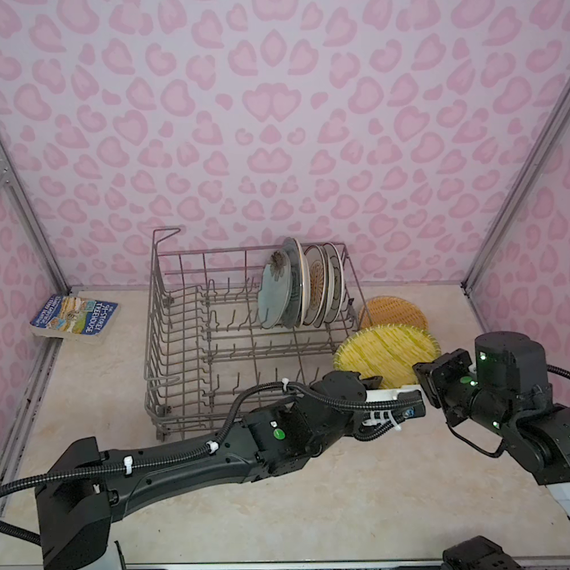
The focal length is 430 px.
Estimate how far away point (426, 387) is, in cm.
62.2
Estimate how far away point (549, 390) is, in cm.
48.3
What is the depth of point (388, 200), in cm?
106.3
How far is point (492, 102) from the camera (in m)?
0.883
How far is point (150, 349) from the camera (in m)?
0.903
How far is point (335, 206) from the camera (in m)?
1.076
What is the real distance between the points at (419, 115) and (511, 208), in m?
0.347
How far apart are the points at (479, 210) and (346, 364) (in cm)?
63.3
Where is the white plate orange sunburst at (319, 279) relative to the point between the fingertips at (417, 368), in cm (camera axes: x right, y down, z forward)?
-11.5, -17.4, 26.4
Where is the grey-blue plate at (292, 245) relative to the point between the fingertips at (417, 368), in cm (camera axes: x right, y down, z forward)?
-17.6, -24.9, 25.6
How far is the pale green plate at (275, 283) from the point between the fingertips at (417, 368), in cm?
46.4
